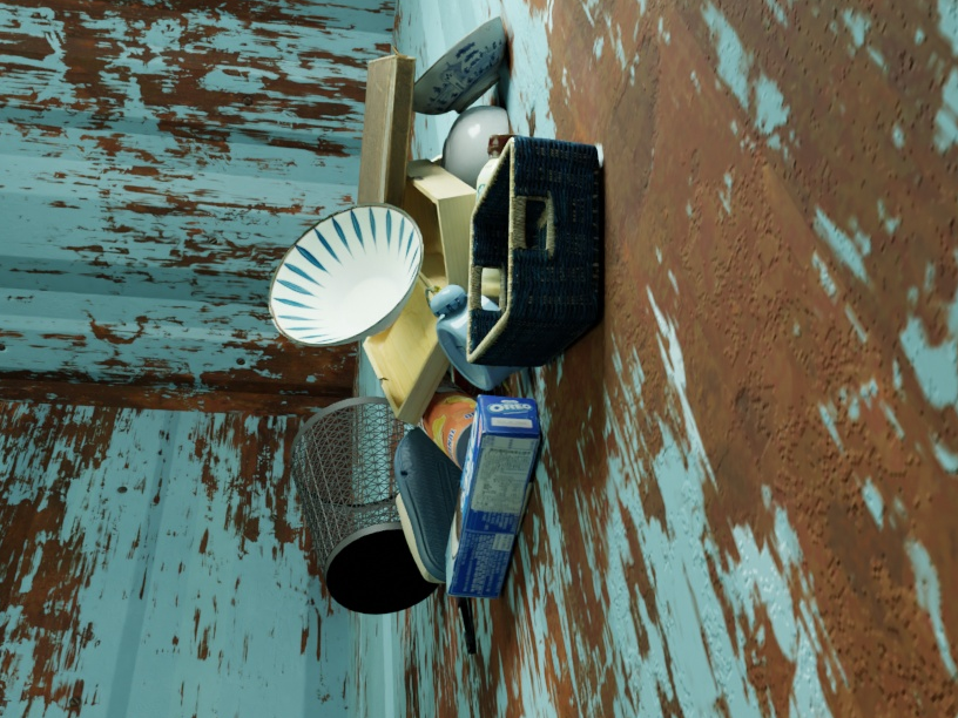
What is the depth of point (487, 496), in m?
0.999
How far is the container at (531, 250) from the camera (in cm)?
88.1
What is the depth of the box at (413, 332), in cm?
120.8
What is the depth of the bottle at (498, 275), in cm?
104.9
